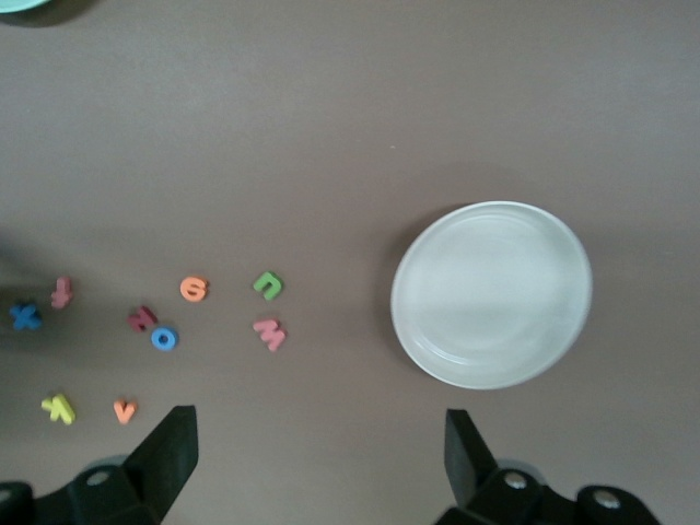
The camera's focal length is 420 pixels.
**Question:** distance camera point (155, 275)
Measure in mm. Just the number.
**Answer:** 439

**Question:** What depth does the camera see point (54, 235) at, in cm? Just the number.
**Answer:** 42.9

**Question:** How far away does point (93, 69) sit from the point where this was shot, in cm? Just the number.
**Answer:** 39.0

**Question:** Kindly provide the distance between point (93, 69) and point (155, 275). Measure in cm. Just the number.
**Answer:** 20.2

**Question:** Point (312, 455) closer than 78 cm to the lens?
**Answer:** Yes.

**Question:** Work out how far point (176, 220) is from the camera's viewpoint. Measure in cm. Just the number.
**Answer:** 42.4

